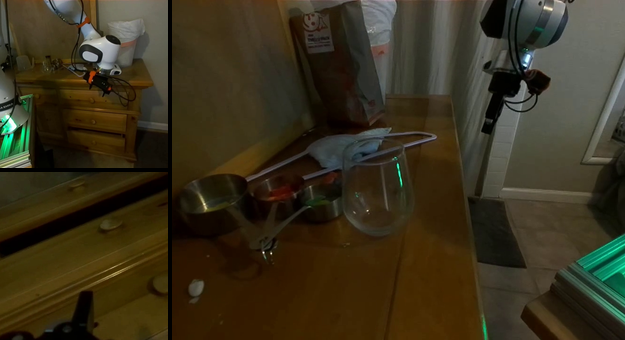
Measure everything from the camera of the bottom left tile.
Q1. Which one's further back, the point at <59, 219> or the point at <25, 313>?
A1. point at <59, 219>

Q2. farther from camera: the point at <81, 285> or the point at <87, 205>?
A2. point at <87, 205>

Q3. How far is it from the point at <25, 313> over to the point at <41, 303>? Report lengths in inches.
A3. 1.0

